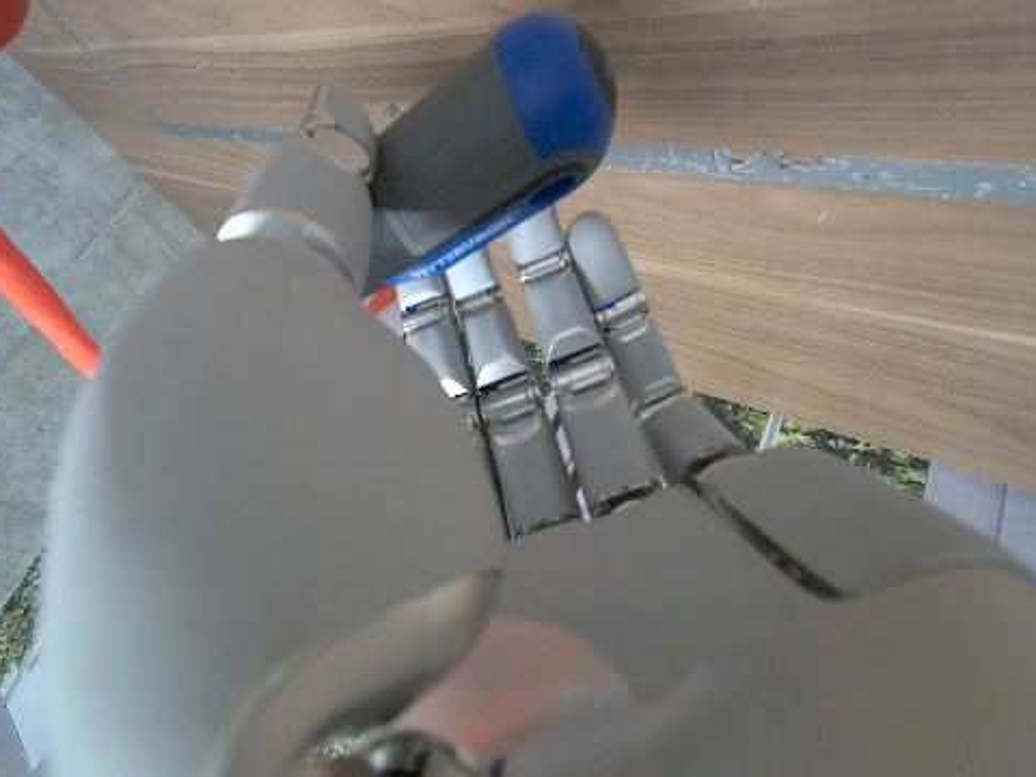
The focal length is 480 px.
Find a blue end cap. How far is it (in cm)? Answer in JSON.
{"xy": [555, 72], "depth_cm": 9.5}
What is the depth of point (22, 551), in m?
0.775
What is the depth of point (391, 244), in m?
0.118
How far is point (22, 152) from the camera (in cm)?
65.7
